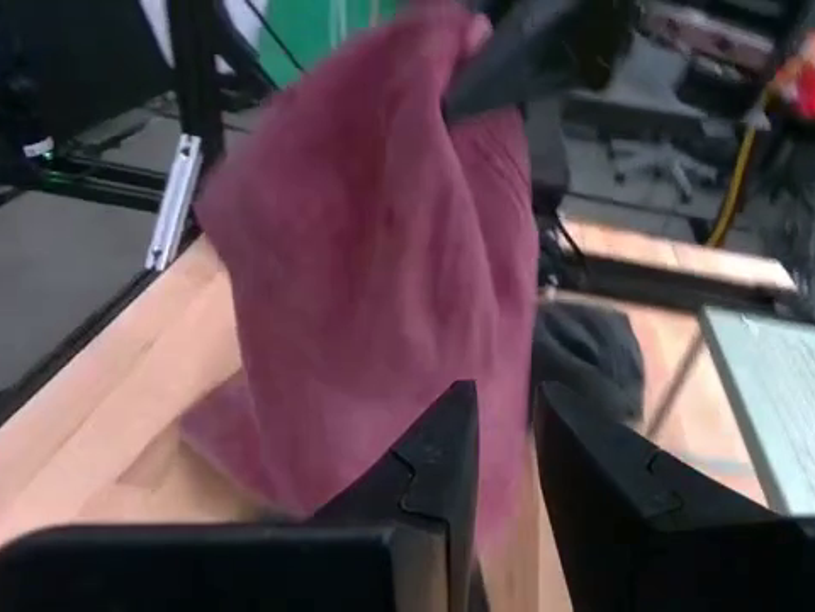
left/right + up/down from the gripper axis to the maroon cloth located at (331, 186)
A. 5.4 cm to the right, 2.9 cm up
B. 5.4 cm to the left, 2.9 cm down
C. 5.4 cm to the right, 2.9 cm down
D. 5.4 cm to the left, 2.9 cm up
D.
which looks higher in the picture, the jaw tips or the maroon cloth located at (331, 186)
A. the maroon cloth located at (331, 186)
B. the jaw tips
A.
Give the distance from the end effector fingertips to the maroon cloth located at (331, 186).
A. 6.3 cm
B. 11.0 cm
B.
